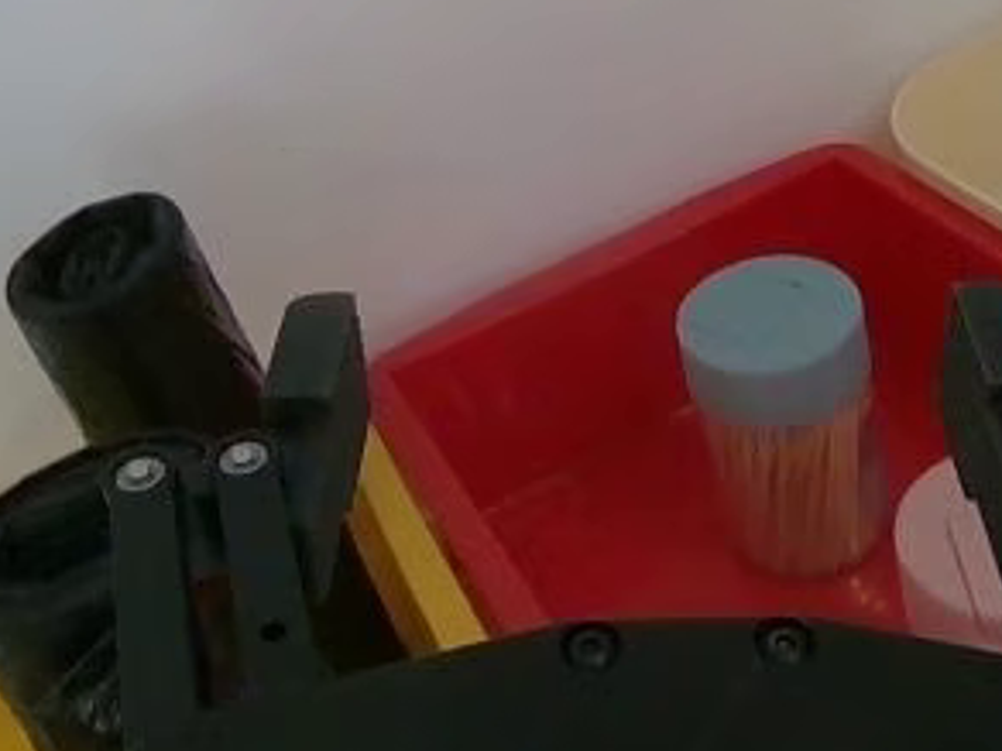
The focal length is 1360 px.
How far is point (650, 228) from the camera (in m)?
0.444
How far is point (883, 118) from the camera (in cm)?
48.2
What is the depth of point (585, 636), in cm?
11.8
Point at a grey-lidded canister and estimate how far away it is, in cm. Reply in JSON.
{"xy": [777, 361], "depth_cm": 35.3}
